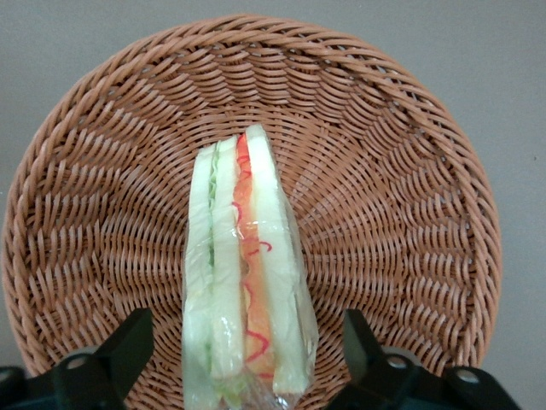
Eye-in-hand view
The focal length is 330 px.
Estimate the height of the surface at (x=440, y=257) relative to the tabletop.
3.7 centimetres.
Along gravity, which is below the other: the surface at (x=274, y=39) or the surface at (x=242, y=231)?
The surface at (x=274, y=39).
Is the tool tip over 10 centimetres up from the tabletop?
Nope.
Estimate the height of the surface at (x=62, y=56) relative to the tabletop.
0.0 centimetres.
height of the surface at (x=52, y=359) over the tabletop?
4.8 centimetres.
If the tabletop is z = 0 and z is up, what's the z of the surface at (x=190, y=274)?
9.7 centimetres.
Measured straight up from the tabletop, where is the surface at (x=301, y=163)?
1.6 centimetres.
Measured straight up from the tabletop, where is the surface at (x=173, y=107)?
2.4 centimetres.
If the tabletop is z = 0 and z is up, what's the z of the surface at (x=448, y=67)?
0.0 centimetres.
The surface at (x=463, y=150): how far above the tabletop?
5.9 centimetres.
